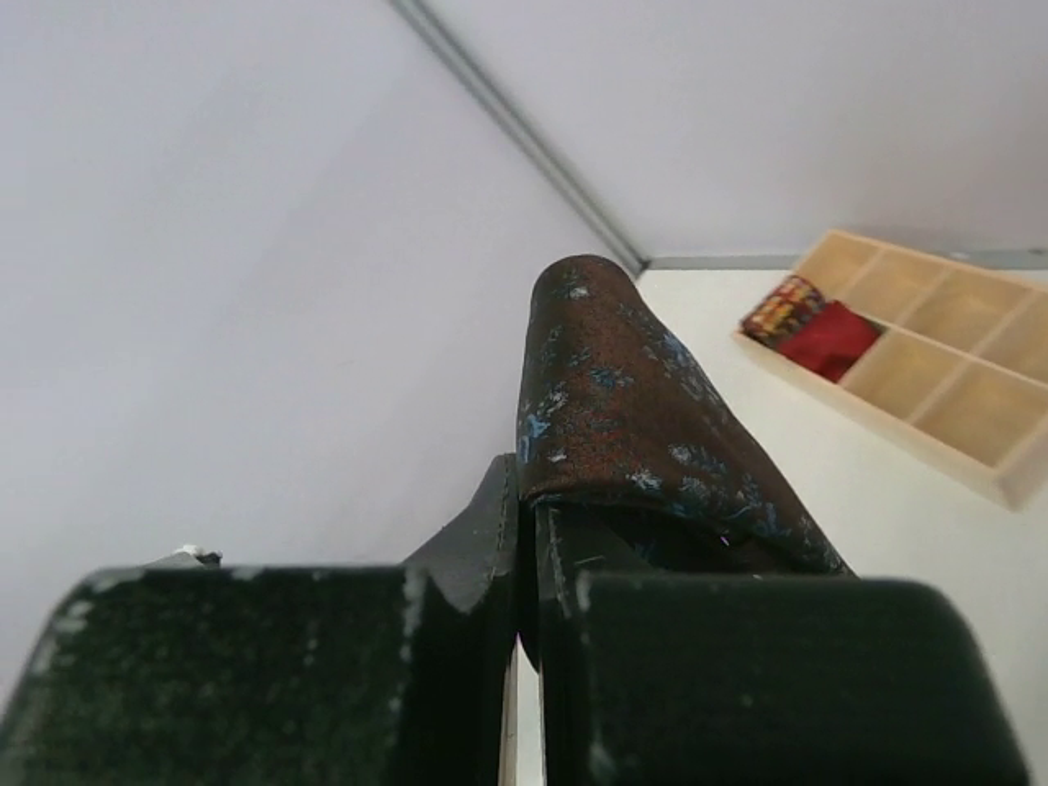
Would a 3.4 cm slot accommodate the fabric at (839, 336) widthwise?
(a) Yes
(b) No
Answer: (b) No
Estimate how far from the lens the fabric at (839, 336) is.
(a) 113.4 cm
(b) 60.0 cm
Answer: (b) 60.0 cm
